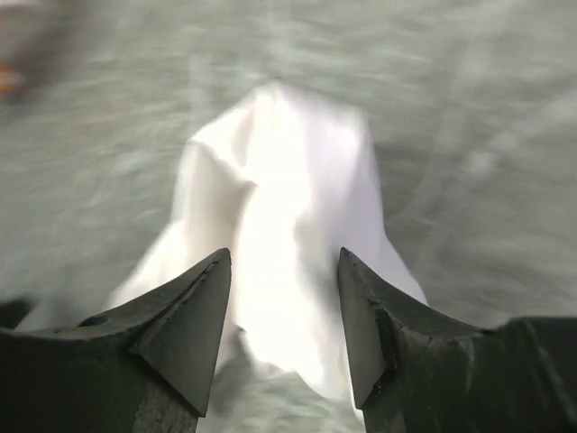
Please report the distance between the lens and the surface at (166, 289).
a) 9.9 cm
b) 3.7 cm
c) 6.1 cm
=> a)
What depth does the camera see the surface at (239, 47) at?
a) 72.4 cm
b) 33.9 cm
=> b)
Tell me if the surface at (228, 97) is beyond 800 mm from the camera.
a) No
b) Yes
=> a)
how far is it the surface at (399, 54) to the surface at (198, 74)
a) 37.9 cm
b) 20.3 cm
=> b)
